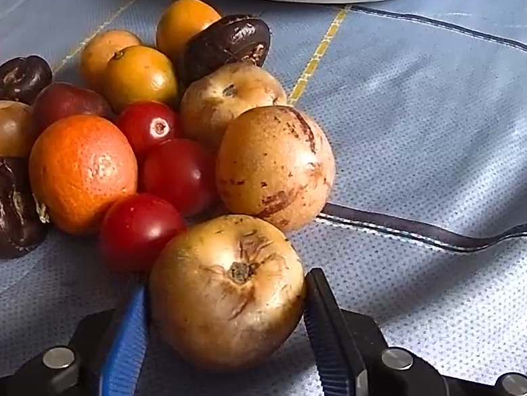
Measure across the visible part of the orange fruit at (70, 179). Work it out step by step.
Real span: about 4.0 cm
Endpoints: (43, 207), (121, 130)
Span in the image = sqrt((121 - 43)^2 + (207 - 130)^2) = 110 px
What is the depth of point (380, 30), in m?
0.238
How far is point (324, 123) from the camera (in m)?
0.192
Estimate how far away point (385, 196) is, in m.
0.162
